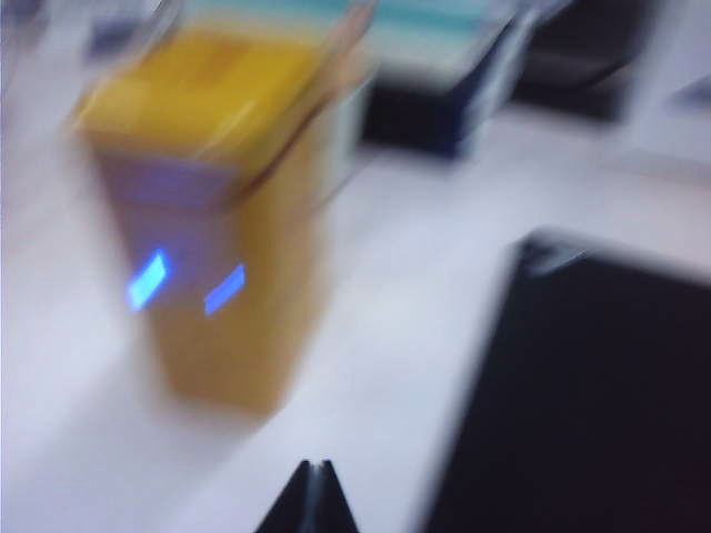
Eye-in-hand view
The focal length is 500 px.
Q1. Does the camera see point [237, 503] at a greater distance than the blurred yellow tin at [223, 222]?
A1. Yes

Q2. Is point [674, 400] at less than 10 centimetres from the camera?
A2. No

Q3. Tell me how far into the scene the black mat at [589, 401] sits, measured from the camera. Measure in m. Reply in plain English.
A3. Measured from the camera, the black mat at [589, 401] is 0.231 metres away.

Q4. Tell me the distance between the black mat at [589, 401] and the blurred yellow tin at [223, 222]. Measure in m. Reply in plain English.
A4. Taking depth into account, the black mat at [589, 401] and the blurred yellow tin at [223, 222] are 0.181 metres apart.

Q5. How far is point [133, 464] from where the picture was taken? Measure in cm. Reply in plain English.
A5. In this image, the depth of point [133, 464] is roughly 20.5 centimetres.

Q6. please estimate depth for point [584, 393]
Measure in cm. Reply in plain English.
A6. The estimated depth of point [584, 393] from the camera is 23.4 centimetres.

